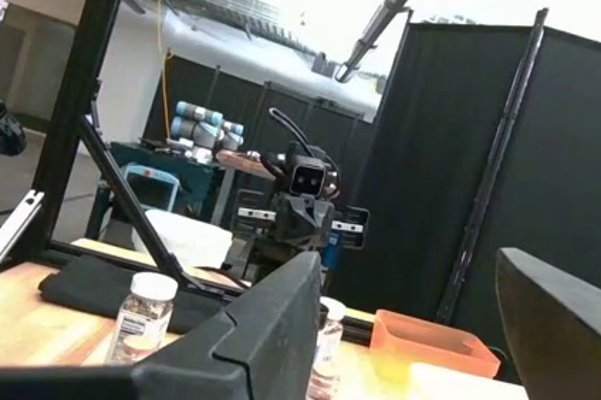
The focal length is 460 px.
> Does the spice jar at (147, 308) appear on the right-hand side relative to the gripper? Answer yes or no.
No.
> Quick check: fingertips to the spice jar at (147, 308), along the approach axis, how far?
29.2 centimetres.
